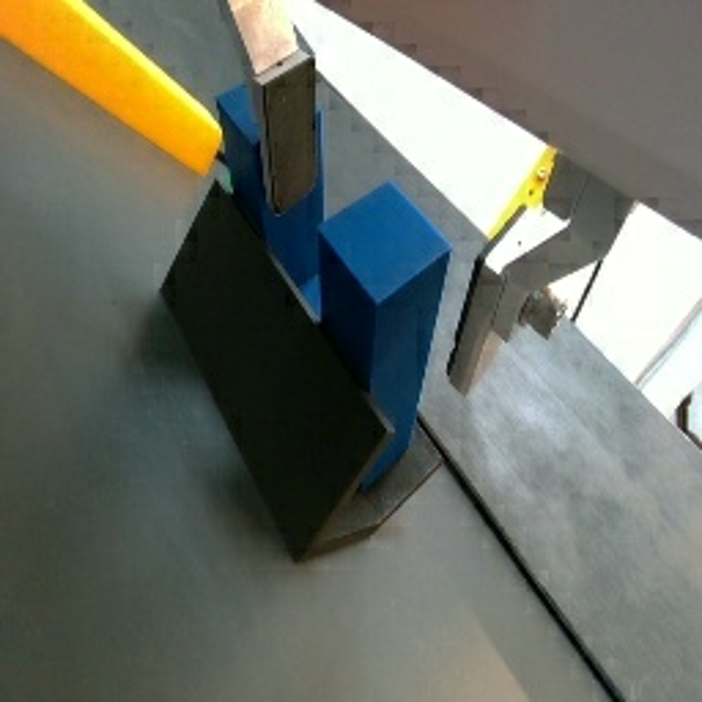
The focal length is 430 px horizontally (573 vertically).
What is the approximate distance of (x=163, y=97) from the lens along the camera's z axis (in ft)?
1.113

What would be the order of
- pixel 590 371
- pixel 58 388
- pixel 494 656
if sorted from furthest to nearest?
1. pixel 590 371
2. pixel 494 656
3. pixel 58 388

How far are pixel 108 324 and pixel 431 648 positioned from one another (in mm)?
157

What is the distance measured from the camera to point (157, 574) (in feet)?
0.350

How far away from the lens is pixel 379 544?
197 millimetres

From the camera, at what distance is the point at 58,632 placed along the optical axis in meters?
0.083

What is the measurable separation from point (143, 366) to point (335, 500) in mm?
79

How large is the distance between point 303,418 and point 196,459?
0.123 ft

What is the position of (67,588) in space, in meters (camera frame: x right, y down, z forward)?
(-0.058, 0.037, 0.090)

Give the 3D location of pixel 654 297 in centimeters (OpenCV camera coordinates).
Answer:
(34.0, -4.6, 46.4)

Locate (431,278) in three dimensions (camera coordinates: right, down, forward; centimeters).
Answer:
(2.7, -1.8, 13.3)

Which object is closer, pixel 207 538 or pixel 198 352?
pixel 207 538

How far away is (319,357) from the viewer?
152mm

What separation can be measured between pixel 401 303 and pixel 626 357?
442mm

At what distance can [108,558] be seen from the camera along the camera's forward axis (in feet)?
0.329

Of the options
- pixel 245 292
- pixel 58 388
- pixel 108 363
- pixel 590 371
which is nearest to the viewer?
pixel 58 388

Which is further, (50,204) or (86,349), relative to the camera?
(50,204)

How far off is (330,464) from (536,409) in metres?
0.298

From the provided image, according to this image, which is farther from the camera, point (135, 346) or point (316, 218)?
point (316, 218)

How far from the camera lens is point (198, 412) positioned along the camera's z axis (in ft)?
0.533

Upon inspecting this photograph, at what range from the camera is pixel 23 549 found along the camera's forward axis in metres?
0.088

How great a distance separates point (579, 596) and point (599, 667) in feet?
0.113

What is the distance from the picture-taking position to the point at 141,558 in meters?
0.106
